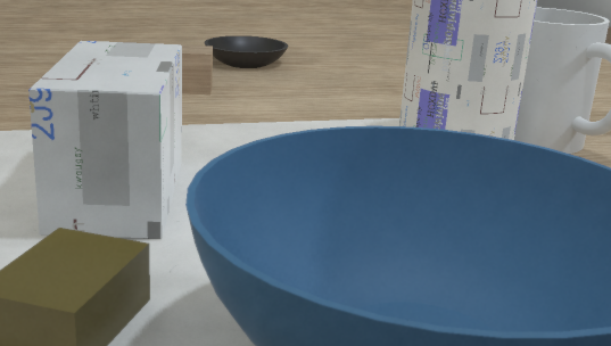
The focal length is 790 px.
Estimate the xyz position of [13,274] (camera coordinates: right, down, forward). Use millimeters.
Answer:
(-114, 40, 303)

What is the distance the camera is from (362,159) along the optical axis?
1.237ft

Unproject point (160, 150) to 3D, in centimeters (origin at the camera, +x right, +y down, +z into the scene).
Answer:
(-7.1, -1.1, 38.8)

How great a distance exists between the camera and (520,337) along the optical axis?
0.206 metres

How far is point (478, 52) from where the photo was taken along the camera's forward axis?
49.9cm

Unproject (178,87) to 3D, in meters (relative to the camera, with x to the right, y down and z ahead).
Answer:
(-0.076, -0.051, 0.471)

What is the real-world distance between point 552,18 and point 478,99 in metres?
0.149

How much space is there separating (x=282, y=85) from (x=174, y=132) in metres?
0.278

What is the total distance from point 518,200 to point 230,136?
262 millimetres

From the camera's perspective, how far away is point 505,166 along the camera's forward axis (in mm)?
370

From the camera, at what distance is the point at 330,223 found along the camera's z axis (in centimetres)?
36.7

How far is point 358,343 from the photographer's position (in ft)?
0.711

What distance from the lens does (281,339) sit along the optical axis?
23.6 cm

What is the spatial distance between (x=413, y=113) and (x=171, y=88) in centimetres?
17.8

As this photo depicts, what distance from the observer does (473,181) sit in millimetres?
375

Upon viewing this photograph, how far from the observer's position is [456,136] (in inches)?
14.82

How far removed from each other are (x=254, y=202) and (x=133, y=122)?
8.2 centimetres
